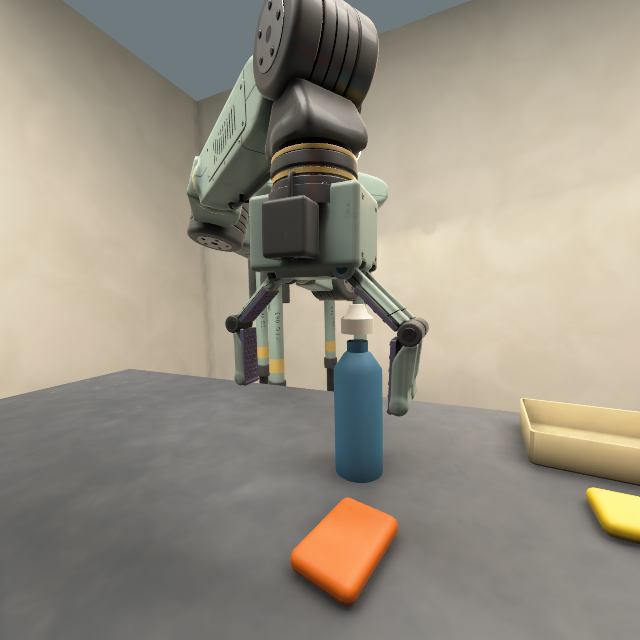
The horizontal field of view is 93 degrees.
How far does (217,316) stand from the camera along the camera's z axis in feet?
9.512

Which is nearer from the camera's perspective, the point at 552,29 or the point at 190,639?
the point at 190,639

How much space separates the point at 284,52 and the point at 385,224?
7.046ft

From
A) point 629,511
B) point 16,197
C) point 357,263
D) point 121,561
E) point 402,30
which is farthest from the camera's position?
point 402,30

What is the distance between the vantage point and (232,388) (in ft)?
2.448

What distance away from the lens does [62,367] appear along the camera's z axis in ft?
6.079

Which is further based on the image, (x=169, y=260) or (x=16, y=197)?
(x=169, y=260)

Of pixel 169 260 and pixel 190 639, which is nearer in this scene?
pixel 190 639

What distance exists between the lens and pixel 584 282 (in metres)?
1.778

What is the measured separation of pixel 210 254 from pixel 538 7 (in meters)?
2.821

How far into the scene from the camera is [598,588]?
225 millimetres

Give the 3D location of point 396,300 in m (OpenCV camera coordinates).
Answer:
(0.054, -0.014, 0.216)

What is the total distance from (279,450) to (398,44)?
2705 millimetres

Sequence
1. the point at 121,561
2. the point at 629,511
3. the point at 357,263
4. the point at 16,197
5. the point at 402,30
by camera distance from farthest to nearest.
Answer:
the point at 402,30
the point at 16,197
the point at 629,511
the point at 121,561
the point at 357,263

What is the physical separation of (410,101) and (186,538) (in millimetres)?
2575

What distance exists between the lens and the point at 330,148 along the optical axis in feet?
0.638

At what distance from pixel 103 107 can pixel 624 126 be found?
124.84 inches

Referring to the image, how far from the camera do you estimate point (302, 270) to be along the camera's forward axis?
0.210m

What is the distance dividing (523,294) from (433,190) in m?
0.892

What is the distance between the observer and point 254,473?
0.383m

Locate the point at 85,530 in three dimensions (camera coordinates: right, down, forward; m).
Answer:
(-0.227, 0.204, 0.294)

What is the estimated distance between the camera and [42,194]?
1754 millimetres

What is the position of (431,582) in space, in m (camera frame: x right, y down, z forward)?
(0.086, 0.201, 0.233)
